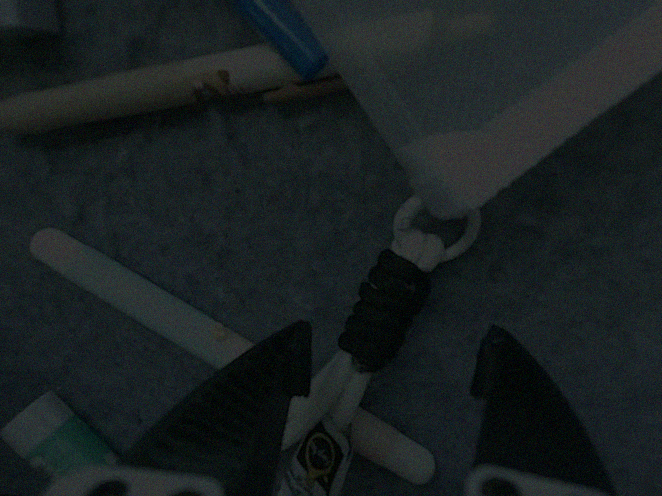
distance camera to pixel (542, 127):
9.3 cm
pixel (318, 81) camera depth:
12.3 cm
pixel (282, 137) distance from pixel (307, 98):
1.2 cm
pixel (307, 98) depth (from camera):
12.5 cm
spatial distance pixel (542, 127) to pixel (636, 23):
4.0 cm
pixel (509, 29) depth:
11.1 cm
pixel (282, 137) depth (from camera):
12.8 cm
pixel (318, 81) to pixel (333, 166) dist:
2.3 cm
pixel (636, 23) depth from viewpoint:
10.5 cm
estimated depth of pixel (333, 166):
12.8 cm
